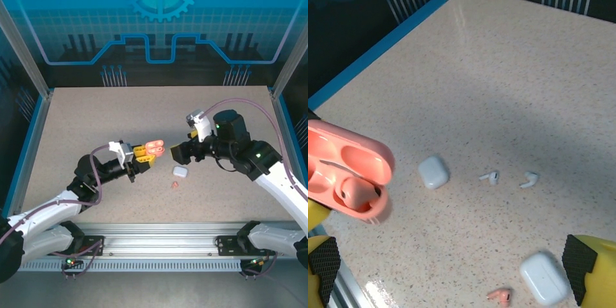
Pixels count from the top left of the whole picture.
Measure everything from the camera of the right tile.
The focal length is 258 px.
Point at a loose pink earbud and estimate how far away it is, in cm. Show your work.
Pixel: (500, 296)
Edge pixels: (487, 297), (510, 297)
Span in pixels = 510 - 487 = 23 px
Physical span ≈ 3.1 cm
Depth = focal length * physical span / span in pixels = 258 * 3.1 / 23 = 34.8 cm
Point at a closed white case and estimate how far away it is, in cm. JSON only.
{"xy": [544, 278], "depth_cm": 32.1}
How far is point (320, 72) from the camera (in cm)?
70.0
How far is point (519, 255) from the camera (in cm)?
36.1
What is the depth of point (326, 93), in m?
0.696
